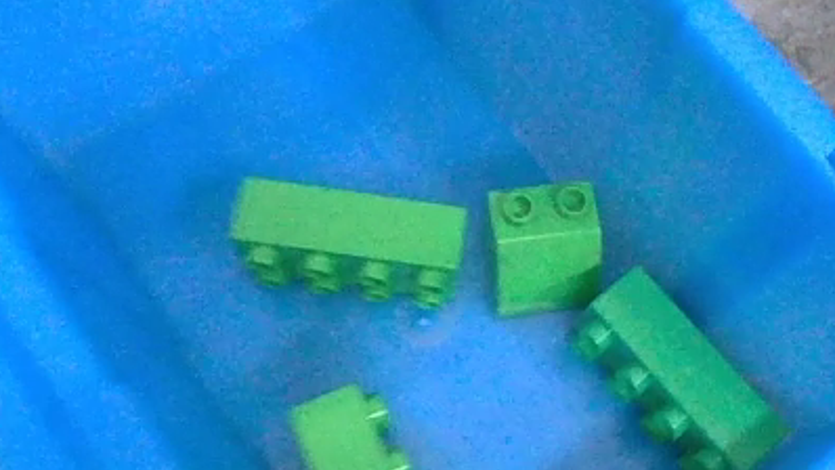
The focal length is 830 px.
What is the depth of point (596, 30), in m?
0.20
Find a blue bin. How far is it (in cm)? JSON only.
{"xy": [116, 5], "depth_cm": 21.8}
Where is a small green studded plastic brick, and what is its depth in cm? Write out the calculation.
Location: (544, 225)
Endpoints: (542, 187), (553, 308)
Span in pixels = √((553 - 542)² + (308 - 187)²) = 121 px
Actual span ≈ 3.8 cm
Depth = focal length × actual span / span in pixels = 830 × 3.8 / 121 = 26.1 cm
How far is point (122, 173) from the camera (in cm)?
25.9
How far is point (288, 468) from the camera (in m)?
0.24
